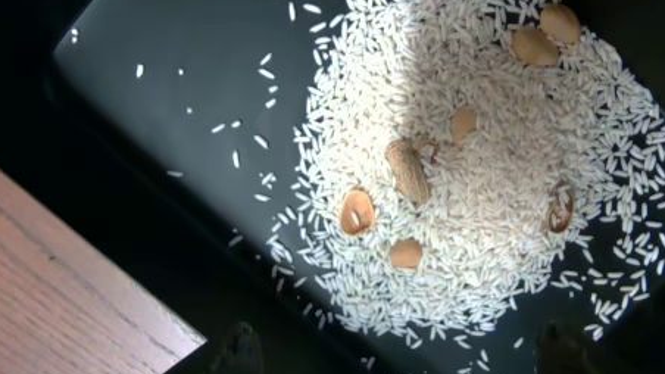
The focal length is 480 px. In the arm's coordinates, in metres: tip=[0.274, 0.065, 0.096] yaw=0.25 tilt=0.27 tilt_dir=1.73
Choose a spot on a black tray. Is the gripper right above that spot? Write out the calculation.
Black tray: pixel (3, 97)
Spot straight below the gripper: (386, 213)
Error right in the image ≈ -0.139 m
Error up in the image ≈ 0.046 m
Image right, in the arm's axes = (cos(yaw), sin(yaw)) = (cos(0.25), sin(0.25)) = (0.969, 0.247)
Image up, in the arm's axes = (-sin(yaw), cos(yaw)) = (-0.247, 0.969)
Move = error right · image right + error up · image up = -0.139 · (0.969, 0.247) + 0.046 · (-0.247, 0.969) = (-0.146, 0.010) m
Target = tip + move = (0.274, 0.065) + (-0.146, 0.010) = (0.128, 0.075) m
Distance to move = √((-0.146)² + 0.010²) = 0.146 m
Lined up (within 0.02 m)? 0.146 ≥ 0.02, so no
